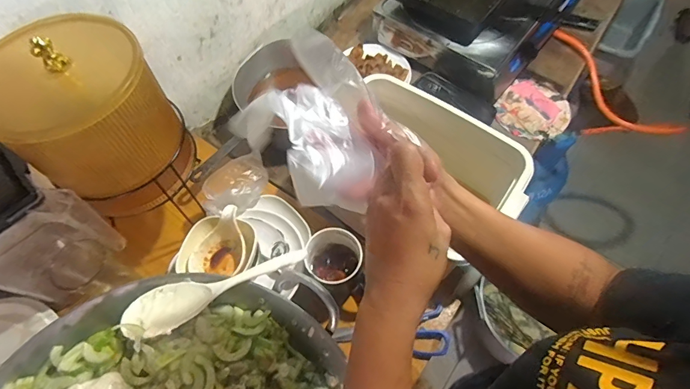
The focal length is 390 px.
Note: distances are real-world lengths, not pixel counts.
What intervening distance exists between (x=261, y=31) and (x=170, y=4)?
0.233m

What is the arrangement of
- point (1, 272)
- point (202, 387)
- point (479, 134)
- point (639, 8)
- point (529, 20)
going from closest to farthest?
point (202, 387) < point (1, 272) < point (479, 134) < point (529, 20) < point (639, 8)

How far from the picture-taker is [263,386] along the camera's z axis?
44.9cm

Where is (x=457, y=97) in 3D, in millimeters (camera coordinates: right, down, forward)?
(258, -222, 896)

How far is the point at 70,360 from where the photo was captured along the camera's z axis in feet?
1.498

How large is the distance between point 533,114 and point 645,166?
45.20 inches

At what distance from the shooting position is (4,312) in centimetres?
61.0

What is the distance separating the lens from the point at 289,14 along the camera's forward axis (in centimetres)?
90.2

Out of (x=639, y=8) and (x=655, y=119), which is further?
(x=655, y=119)

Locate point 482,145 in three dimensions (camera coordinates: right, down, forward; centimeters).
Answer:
(23.6, -8.4, 67.2)

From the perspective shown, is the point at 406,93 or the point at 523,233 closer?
the point at 523,233

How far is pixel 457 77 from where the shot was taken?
89.8 cm

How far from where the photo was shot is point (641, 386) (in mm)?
226

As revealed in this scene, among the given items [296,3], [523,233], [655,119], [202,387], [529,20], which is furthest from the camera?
[655,119]

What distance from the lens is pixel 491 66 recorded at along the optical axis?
32.85 inches

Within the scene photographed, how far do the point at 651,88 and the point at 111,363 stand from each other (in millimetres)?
2248

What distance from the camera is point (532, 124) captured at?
0.868m

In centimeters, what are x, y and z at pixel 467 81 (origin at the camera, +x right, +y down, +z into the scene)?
(27.7, -25.5, 88.7)

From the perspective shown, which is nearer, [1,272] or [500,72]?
[1,272]

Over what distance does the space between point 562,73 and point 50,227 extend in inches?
42.37

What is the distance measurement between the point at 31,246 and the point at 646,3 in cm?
192.2

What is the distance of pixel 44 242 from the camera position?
1.681 ft

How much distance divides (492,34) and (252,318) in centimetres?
76.2
